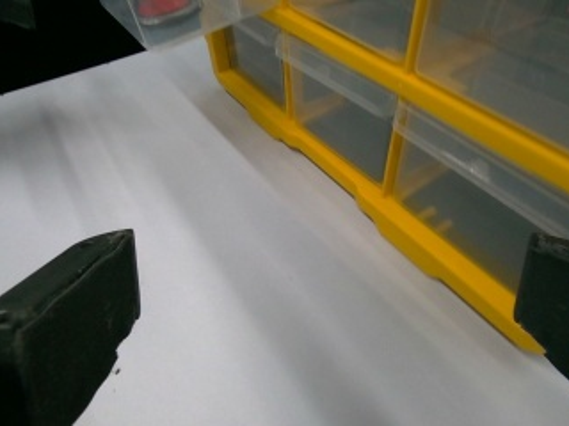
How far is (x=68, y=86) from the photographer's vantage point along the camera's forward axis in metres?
0.473

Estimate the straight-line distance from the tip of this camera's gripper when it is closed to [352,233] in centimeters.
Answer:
18.1

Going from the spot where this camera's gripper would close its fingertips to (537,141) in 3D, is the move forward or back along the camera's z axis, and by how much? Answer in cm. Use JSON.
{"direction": "forward", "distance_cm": 5.4}

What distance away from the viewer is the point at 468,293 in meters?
0.231

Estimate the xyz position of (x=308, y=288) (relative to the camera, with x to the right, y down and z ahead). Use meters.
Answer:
(0.016, 0.051, 0.260)

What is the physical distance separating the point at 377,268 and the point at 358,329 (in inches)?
1.87

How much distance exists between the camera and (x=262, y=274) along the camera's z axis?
0.886 ft

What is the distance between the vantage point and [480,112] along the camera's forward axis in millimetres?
184

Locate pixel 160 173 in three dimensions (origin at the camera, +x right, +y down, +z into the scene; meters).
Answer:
(-0.111, -0.036, 0.350)

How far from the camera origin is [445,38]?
0.184m

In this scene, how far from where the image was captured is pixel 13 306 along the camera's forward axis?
0.058 metres

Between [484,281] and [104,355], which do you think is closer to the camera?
[104,355]

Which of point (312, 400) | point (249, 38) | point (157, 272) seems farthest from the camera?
point (249, 38)

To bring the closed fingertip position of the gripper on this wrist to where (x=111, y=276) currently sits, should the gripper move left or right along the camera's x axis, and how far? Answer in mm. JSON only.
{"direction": "left", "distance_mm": 44}

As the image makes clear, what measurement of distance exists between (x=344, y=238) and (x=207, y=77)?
28.8 cm

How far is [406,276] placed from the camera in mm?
261

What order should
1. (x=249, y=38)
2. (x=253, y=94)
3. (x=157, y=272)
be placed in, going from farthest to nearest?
(x=253, y=94) > (x=249, y=38) > (x=157, y=272)

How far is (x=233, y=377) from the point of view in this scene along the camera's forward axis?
0.734 feet

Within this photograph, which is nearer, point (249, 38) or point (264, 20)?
point (264, 20)

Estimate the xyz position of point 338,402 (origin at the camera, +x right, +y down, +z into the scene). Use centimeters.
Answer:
(3.0, 10.4, 21.1)

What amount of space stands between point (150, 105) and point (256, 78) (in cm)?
13.2

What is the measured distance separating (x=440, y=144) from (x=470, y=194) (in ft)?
0.121

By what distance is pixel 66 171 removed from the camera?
36.1 centimetres

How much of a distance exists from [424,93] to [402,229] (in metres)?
0.094

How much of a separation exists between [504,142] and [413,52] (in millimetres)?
67

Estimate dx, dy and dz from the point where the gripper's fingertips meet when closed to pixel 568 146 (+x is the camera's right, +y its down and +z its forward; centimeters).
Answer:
(10.8, -3.4, 4.5)

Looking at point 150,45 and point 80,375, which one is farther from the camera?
point 150,45
